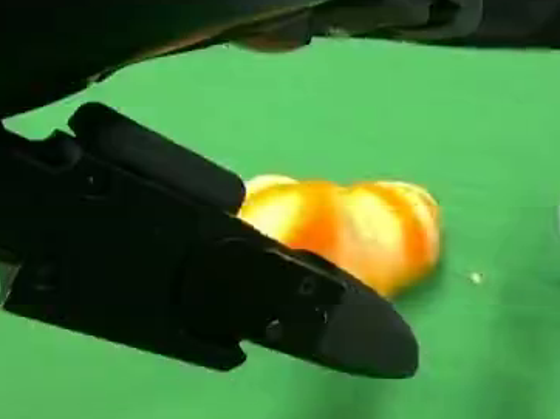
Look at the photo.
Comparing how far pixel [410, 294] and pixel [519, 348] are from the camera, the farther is pixel [410, 294].
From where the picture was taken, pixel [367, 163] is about 14.4 in away.
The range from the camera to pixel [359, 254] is 9.5 in.
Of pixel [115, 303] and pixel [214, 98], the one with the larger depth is pixel [214, 98].
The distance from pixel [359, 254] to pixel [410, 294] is 1.6 in.
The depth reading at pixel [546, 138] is 14.0 in.
